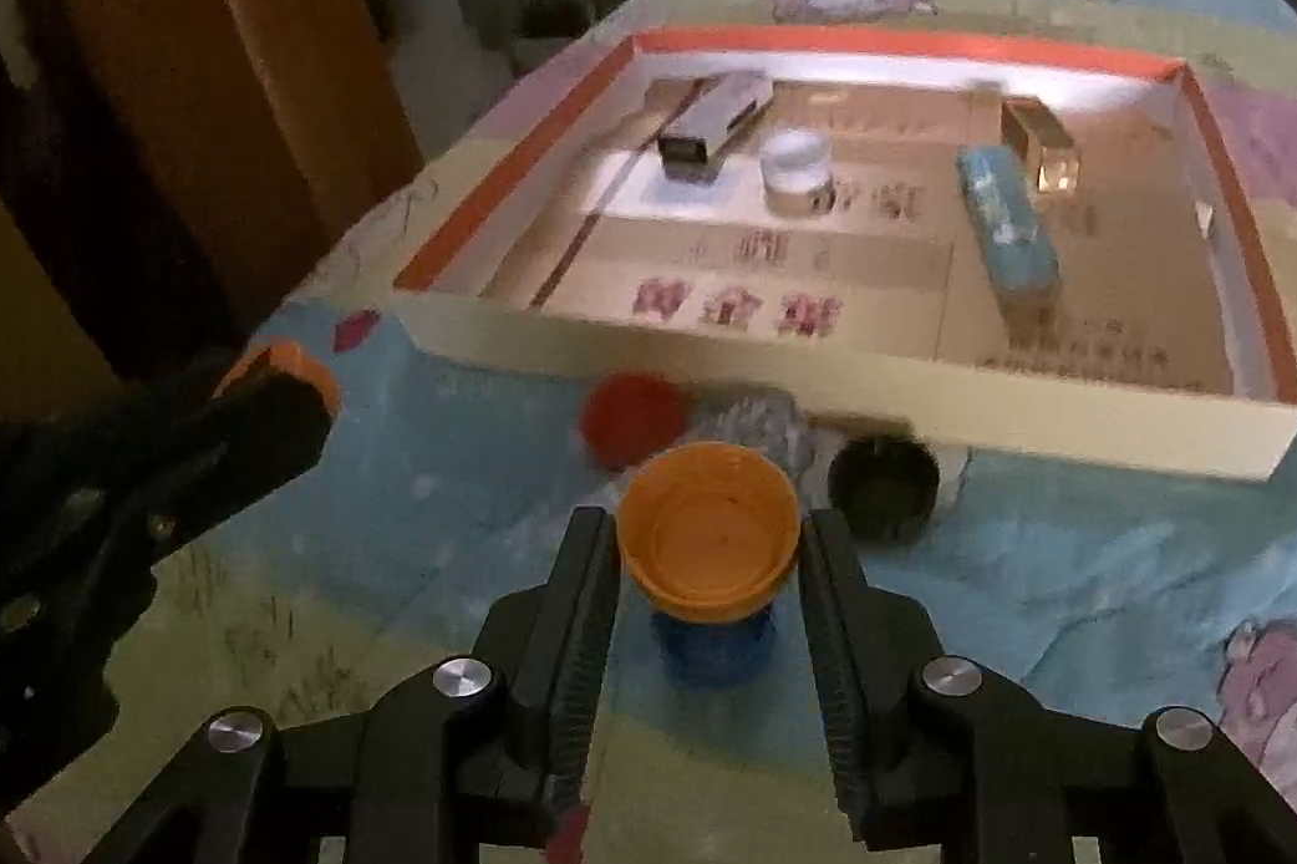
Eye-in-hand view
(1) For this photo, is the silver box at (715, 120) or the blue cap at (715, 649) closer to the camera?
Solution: the blue cap
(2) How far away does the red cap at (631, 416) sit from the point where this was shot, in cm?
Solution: about 23.1 centimetres
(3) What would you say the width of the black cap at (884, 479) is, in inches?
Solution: about 1.2 inches
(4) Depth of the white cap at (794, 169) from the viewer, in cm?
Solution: about 30.9 centimetres
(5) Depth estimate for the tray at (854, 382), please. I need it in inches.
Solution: about 8.3 inches
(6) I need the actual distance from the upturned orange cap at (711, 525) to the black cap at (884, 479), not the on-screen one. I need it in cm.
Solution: about 9.1 centimetres
